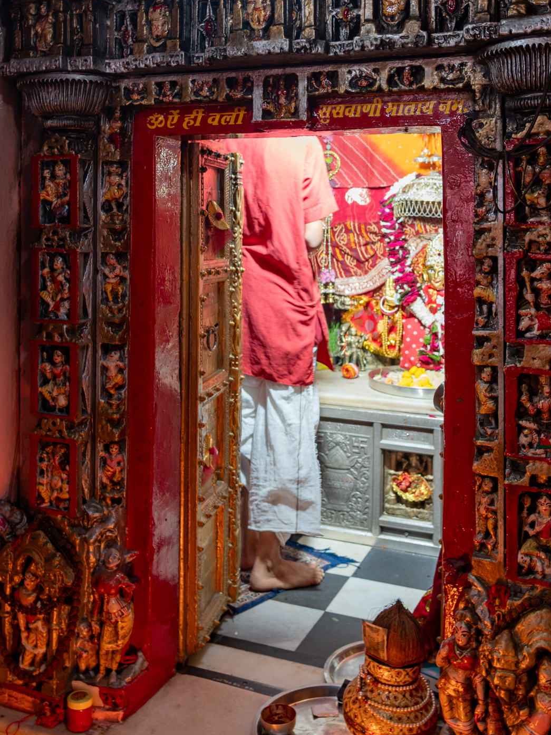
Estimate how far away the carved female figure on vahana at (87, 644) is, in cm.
347.3
